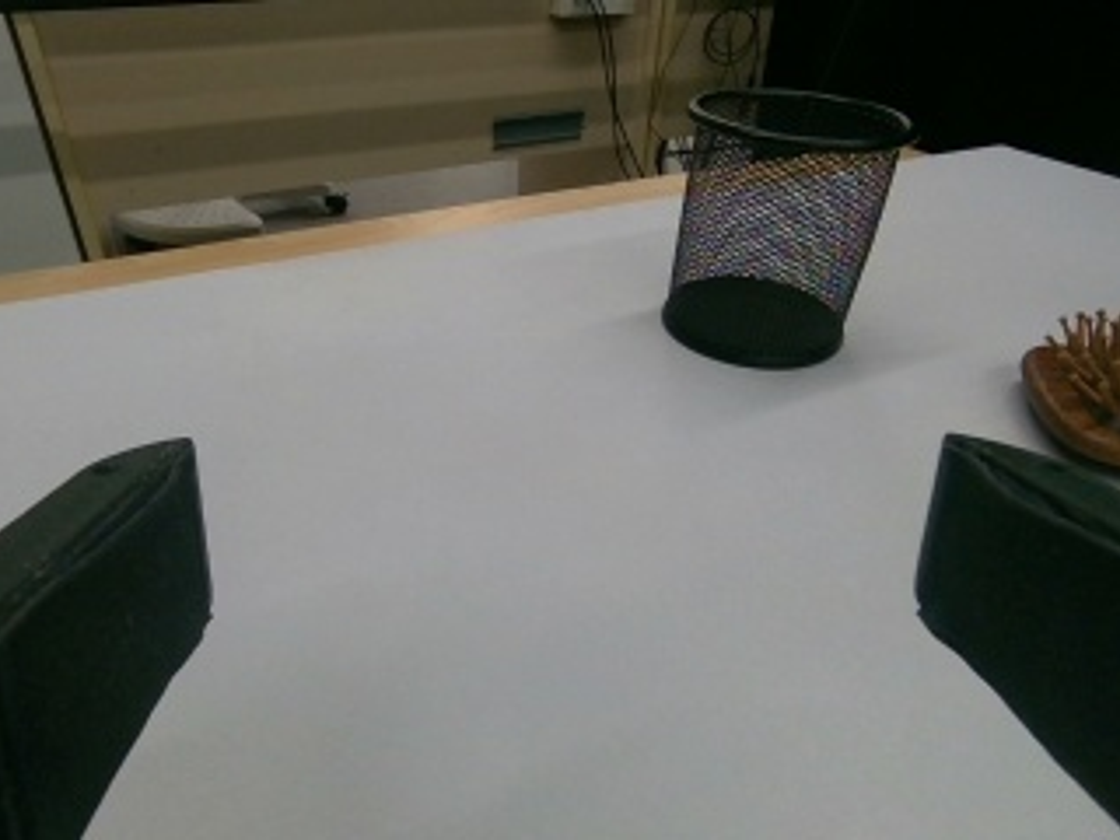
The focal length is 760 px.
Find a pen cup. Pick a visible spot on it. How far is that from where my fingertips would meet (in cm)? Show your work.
Where the fingertips would meet: at (545, 470), depth ~ 11.4 cm
Pen cup: at (792, 162), depth ~ 28.4 cm
Ahead = object depth - fingertip depth = 28.4 - 11.4 = 17.0 cm
Right of the fingertips ~ 10.7 cm
Down from the fingertips ~ -10.4 cm
Straight-line distance = sqrt(ahead**2 + right**2 + down**2) = sqrt(17.0**2 + 10.7**2 + (-10.4)**2) = 22.6 cm
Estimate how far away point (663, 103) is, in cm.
166.0
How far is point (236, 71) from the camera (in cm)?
129.7
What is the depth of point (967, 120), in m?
1.407
